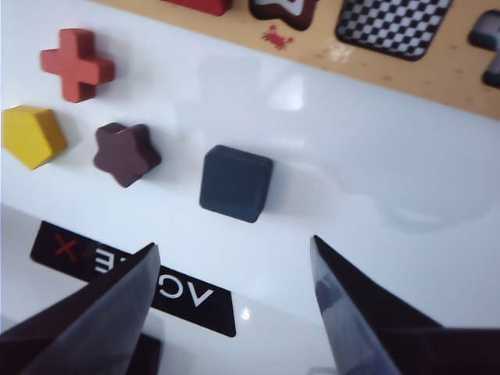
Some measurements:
Query: need the TCP aimed at the black label @ [203, 309], camera frame up or down?
A) down B) up
Result: A
Query: For the cube @ [234, 183], give the up-or-down offset from the gripper's boresight in the wrist image. (in cm)
Result: 1 centimeter up
Query: Left or right: which way must the jaws travel to line up with the black label @ [203, 309]?
A) left B) right
Result: A
Query: How far in front of the end effector tip, along its axis, is the black label @ [203, 309]?
A) 2 centimeters B) 11 centimeters C) 5 centimeters
Result: B
Query: Given the gripper's current pointing direction, how far ahead of the fingertips is the cube @ [234, 183]?
A) 3 centimeters B) 4 centimeters
Result: B
